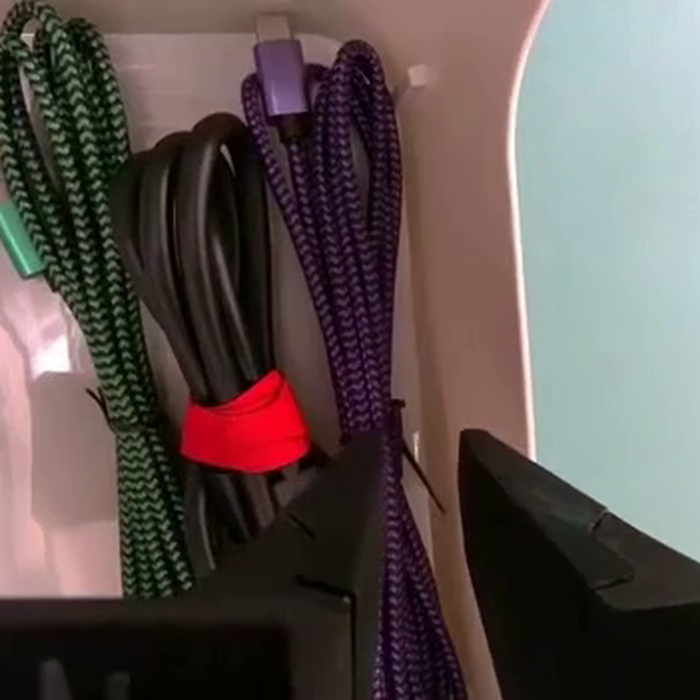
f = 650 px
The red strap near x=236, y=431 is roughly 0.017 m across.
The true length of the red strap near x=236, y=431, not its pixel size, is 0.026 m.
